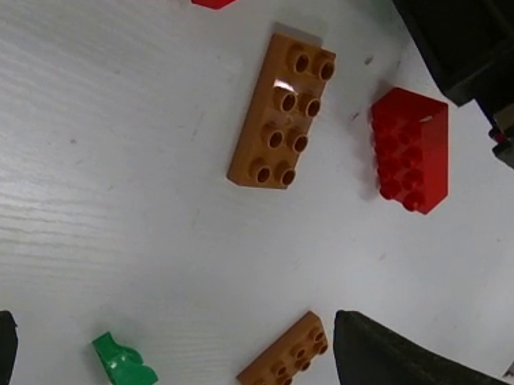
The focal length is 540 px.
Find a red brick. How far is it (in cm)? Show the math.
Pixel: (409, 147)
Endpoints: (374, 151), (448, 151)
Size in the image = 448 − 374 = 74 px
True size ≈ 3.6 cm
Distance = focal length × true size / size in the image = 540 × 3.6 / 74 = 26.3 cm
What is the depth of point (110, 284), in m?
0.233
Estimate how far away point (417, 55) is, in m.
0.276
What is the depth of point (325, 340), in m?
0.348
